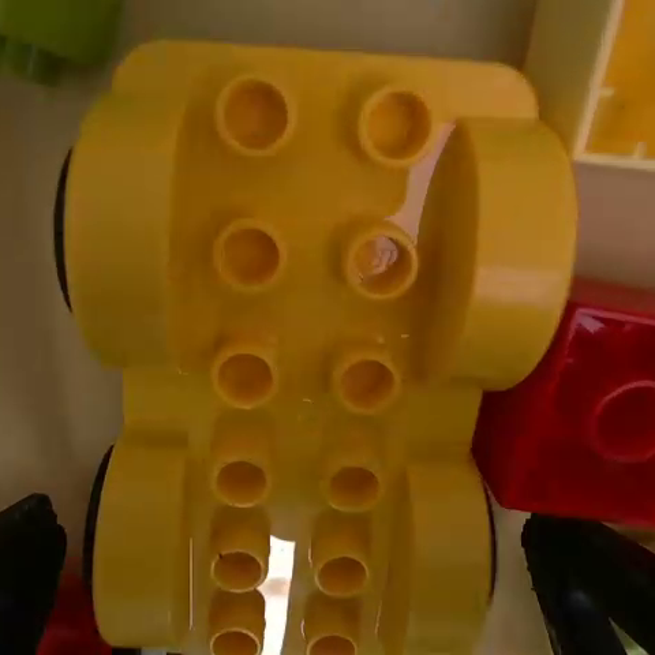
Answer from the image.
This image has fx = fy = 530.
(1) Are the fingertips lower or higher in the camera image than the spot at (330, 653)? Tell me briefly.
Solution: In the camera image, the fingertips appear higher than the spot at (330, 653).
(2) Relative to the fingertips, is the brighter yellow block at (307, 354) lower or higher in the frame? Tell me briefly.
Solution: The brighter yellow block at (307, 354) is higher in the frame.
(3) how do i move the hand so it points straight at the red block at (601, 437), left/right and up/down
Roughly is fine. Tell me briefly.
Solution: Move 2 inches right and 1 inch up.
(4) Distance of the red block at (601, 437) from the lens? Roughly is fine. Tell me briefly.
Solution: The camera is 3 inches from the red block at (601, 437).
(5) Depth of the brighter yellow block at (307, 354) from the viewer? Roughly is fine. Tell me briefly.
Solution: That's 3 inches.
